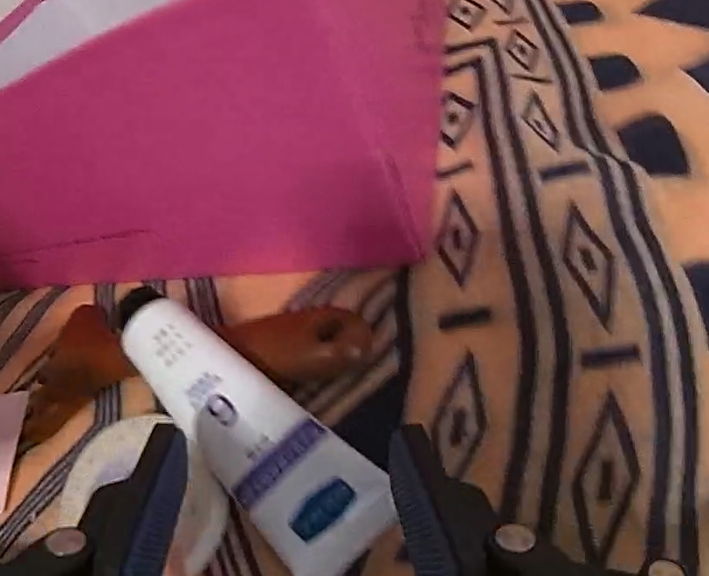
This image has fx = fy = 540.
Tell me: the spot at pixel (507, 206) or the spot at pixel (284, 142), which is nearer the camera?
The spot at pixel (284, 142) sits closer.
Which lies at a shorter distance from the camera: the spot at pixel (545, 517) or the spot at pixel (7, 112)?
I'd say the spot at pixel (545, 517).
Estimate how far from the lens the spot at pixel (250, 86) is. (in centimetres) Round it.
I'd say 13cm.
